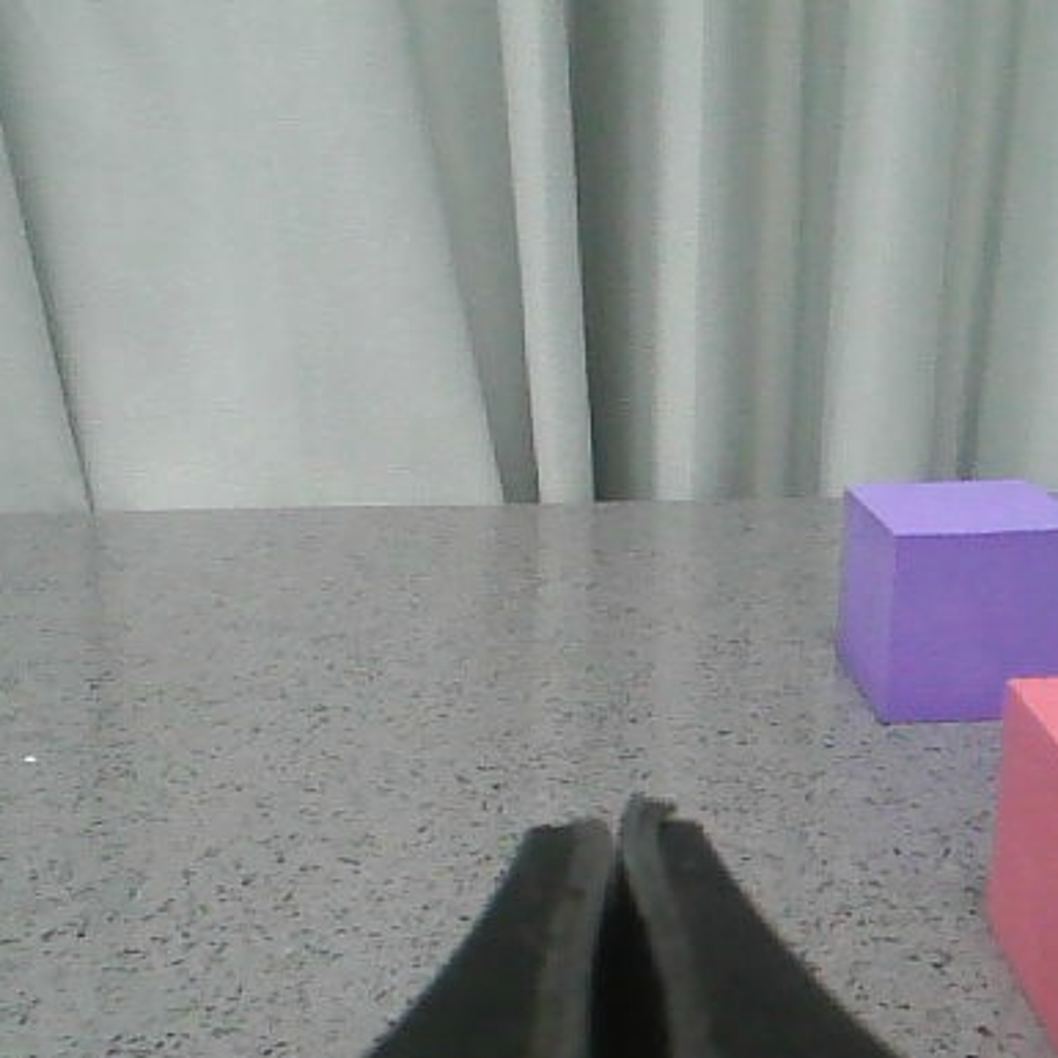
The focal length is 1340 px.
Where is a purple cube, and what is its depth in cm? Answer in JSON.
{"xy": [965, 575], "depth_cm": 39.2}
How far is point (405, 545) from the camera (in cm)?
59.1
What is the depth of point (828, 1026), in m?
0.083
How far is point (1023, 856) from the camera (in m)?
0.278
